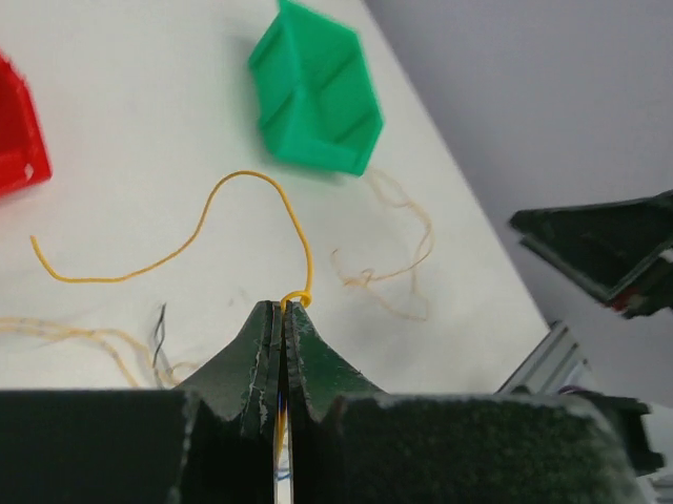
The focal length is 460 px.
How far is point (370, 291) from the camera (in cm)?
50.7
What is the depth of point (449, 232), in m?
0.646
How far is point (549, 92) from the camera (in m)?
0.668
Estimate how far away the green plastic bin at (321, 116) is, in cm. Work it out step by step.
Physical size ≈ 16.7 cm
Edges: (249, 65), (382, 120)
Size in pixels = √((382 - 249)² + (120 - 65)²) = 144 px
Depth = focal length × physical size / size in pixels = 460 × 16.7 / 144 = 53.3 cm
